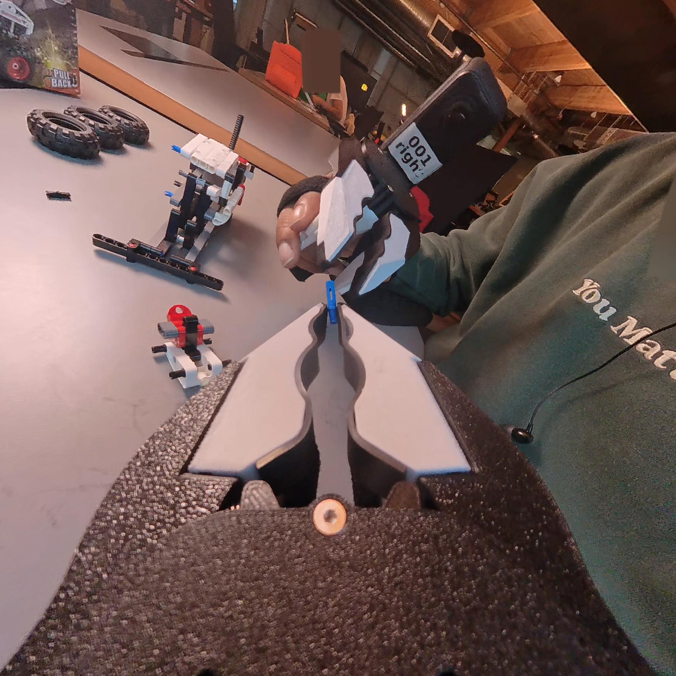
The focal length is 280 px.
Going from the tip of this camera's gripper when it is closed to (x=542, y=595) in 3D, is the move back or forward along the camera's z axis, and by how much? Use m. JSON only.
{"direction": "back", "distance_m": 0.110}

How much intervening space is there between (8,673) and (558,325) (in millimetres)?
320

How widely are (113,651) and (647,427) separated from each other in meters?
0.281

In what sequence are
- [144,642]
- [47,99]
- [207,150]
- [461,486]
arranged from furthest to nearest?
1. [47,99]
2. [207,150]
3. [461,486]
4. [144,642]

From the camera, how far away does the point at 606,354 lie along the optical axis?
0.726 ft

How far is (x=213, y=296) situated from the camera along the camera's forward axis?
265 mm

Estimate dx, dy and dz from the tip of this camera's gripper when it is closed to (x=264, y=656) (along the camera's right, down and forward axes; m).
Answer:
(-0.010, 0.057, -0.115)

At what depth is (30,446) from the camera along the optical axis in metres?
0.134

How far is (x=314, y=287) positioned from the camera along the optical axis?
1.212 ft

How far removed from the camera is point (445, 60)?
436.7cm

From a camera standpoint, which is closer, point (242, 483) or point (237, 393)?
point (242, 483)

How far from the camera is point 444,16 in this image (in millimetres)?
4375

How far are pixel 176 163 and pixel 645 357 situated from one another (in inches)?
22.67

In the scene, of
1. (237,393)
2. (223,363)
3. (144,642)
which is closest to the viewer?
(144,642)

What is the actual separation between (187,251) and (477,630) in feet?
1.072

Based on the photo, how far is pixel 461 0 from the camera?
427.6cm

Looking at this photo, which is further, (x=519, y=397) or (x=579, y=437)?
(x=519, y=397)

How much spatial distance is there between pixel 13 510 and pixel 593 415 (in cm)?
34.3

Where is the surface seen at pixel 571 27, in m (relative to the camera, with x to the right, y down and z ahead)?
(2.302, -3.055, 2.795)

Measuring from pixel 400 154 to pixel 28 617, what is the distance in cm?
33.1

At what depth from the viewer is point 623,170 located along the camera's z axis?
28.8 cm

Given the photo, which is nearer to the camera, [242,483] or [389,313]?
[242,483]

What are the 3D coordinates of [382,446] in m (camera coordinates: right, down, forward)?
(0.011, 0.027, 0.069)

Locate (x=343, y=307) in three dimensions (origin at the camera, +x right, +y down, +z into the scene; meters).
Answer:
(0.002, -0.014, 0.136)

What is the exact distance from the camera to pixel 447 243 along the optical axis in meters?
0.435

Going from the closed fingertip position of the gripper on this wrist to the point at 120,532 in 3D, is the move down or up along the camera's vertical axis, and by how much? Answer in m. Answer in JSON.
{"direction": "down", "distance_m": 0.051}

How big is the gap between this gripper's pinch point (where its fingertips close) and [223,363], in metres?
0.101
